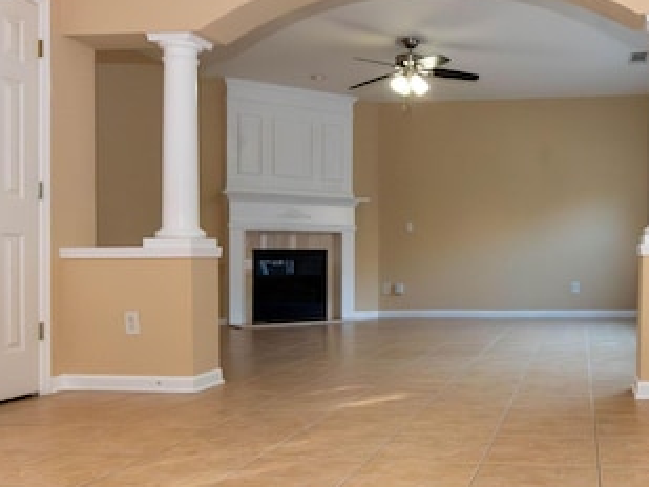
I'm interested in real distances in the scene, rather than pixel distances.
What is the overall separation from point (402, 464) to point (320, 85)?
308 inches

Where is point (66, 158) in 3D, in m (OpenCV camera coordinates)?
(-1.44, -0.48, 5.44)

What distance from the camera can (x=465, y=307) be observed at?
39.6 ft

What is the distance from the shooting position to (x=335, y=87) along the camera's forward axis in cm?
1095

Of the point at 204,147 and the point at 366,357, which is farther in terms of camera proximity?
the point at 204,147

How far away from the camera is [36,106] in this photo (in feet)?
17.0

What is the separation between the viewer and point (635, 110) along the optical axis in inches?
465

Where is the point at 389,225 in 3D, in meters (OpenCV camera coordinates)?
(0.82, -0.23, 12.26)

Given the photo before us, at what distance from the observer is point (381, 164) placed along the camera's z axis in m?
12.2

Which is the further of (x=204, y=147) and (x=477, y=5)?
(x=204, y=147)

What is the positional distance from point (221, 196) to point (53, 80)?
17.3 feet

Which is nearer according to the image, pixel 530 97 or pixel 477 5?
pixel 477 5

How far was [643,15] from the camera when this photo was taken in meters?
4.96

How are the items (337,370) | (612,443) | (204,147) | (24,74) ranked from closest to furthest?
(612,443) → (24,74) → (337,370) → (204,147)

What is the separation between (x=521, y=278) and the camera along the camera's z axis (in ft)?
39.3

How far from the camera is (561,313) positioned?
11.9 meters

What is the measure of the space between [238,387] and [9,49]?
222cm

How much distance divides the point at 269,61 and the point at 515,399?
5.50m

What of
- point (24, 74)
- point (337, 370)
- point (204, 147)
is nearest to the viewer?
point (24, 74)

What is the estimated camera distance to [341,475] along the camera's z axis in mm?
3301

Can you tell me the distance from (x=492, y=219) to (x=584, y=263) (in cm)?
122

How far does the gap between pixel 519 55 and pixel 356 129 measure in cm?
291

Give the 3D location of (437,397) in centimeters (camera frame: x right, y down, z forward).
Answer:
(59, 79, 512)
